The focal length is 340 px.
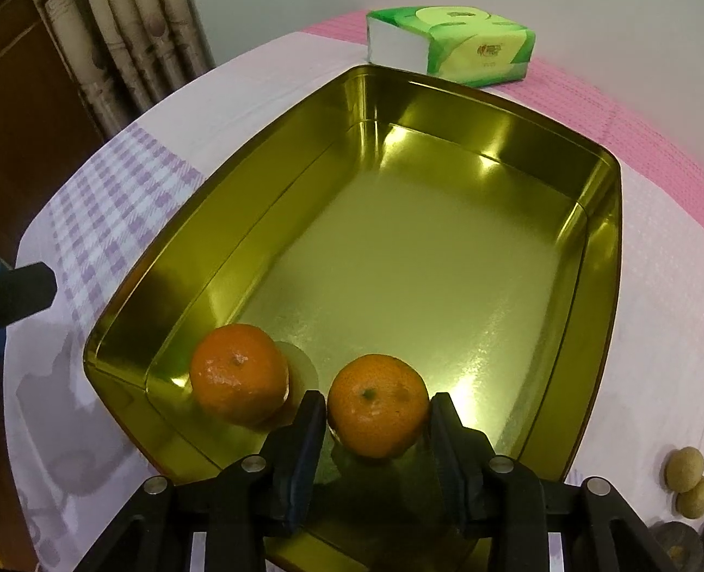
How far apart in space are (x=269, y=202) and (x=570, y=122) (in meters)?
0.268

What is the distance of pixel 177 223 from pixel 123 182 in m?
0.173

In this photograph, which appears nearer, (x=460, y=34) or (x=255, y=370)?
(x=255, y=370)

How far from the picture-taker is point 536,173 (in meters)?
0.185

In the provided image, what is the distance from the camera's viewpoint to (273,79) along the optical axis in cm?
29.0

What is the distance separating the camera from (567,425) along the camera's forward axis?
0.285ft

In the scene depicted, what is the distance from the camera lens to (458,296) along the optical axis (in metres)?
0.156

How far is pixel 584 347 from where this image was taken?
4.21 inches

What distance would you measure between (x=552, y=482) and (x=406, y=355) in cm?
8.7

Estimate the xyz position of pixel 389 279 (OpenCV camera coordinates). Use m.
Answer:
(0.018, -0.003, 0.163)

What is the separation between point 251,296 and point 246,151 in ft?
0.243

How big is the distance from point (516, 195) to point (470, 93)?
0.228ft

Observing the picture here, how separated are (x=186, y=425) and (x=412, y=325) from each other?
11.8 cm

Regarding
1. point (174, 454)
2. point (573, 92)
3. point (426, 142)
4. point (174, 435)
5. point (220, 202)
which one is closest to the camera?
point (174, 454)

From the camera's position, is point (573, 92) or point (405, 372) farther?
point (573, 92)

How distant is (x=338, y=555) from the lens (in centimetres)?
9.7

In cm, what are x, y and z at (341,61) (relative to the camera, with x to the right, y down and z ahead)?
(-1.5, -23.6, 29.6)

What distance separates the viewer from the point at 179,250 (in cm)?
14.3

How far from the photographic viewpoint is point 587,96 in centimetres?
25.8

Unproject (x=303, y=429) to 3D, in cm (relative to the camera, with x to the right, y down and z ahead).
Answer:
(-1.4, 4.1, 9.0)

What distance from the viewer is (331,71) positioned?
0.937ft

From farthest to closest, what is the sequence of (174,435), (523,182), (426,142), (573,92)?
(573,92) → (426,142) → (523,182) → (174,435)

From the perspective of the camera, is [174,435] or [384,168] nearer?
[174,435]
